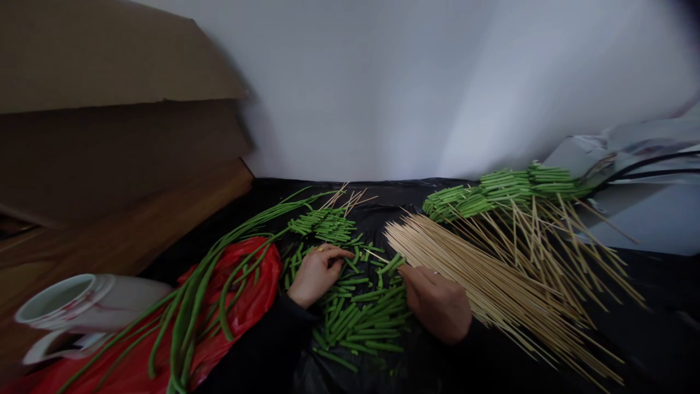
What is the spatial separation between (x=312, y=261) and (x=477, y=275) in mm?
294

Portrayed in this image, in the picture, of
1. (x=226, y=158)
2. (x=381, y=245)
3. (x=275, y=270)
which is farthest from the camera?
(x=226, y=158)

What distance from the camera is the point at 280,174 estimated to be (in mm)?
622

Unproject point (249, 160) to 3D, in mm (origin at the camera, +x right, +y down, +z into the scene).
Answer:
(-366, -179, 587)

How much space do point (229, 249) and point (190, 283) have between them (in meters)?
0.095

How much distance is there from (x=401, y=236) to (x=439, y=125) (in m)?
0.397

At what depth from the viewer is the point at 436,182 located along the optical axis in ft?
1.956

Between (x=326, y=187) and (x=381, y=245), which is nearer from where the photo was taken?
(x=381, y=245)

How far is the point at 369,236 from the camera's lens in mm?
416

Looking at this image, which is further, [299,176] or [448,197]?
[299,176]

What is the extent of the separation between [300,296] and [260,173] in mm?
566

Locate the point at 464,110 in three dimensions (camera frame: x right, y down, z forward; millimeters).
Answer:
(270, -294, 423)

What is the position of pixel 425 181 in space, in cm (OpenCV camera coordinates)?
(24.2, -8.3, 60.1)

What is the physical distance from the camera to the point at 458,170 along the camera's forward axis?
0.559m

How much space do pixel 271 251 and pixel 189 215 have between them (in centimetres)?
25.5

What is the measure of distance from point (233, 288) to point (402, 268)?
0.319 m

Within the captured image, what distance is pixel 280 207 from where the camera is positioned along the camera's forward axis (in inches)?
20.36

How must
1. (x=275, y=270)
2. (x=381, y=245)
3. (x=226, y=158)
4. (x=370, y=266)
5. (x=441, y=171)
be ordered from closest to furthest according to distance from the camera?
1. (x=275, y=270)
2. (x=370, y=266)
3. (x=381, y=245)
4. (x=226, y=158)
5. (x=441, y=171)

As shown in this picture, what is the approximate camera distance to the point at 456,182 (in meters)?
0.585

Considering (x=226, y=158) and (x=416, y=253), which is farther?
(x=226, y=158)

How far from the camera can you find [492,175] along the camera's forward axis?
347mm

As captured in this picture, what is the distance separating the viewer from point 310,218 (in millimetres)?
399

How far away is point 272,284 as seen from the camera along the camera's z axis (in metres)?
0.296
